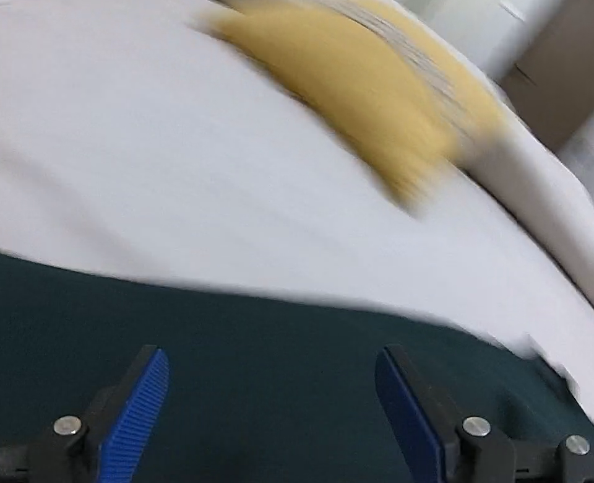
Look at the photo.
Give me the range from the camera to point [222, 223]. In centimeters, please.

26.2 cm

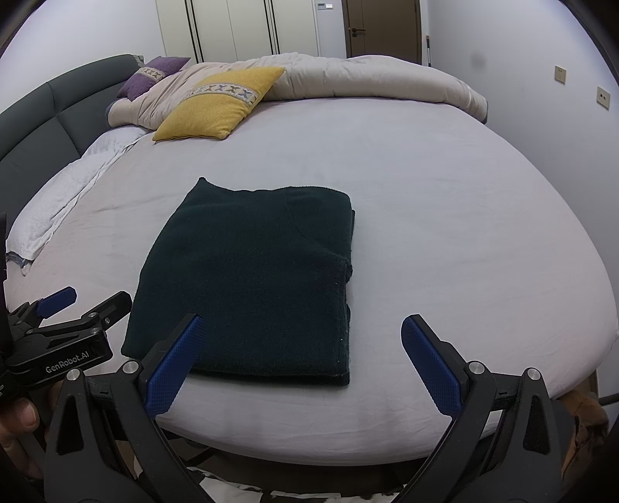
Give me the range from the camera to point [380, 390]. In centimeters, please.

16.7 cm

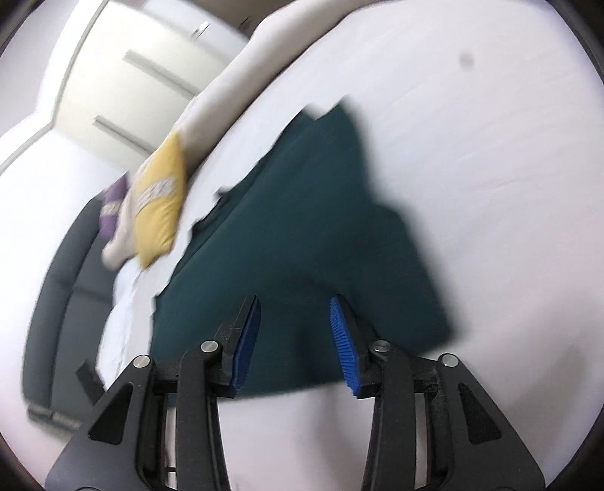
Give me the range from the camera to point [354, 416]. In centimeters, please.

8.4 cm

